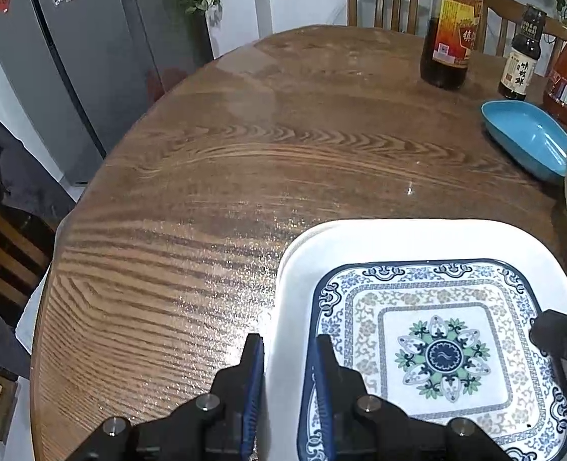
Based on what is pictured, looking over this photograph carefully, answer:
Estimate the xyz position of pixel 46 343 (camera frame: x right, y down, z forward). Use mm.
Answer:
(-177, 76, 167)

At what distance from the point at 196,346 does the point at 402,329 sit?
11.2 centimetres

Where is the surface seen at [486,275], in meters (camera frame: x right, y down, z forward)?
(0.111, 0.022, 0.141)

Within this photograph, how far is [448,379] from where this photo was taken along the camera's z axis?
10.7 cm

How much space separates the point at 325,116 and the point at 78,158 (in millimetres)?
1517

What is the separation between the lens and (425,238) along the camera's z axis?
6.23 inches

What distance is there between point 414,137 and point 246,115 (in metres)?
0.17

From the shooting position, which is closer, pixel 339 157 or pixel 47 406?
pixel 47 406

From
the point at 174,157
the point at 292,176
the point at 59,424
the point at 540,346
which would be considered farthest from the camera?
the point at 174,157

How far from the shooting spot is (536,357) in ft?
0.33

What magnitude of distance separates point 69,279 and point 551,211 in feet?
1.37

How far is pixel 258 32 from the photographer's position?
1137mm

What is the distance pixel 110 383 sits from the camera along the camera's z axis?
15.0cm

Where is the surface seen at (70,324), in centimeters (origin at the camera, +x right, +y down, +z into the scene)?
(-15.3, 6.2, 17.5)

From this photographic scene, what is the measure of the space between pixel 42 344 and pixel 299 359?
194 millimetres

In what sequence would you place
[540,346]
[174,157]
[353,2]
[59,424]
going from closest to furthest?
1. [540,346]
2. [59,424]
3. [174,157]
4. [353,2]

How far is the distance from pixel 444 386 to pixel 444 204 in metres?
0.15

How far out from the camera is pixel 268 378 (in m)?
0.11

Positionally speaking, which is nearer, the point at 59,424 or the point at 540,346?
the point at 540,346

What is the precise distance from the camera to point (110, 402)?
0.14 metres

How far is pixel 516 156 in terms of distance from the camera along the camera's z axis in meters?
0.23

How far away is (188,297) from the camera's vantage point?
7.19 inches

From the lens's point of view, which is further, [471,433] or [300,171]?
[300,171]
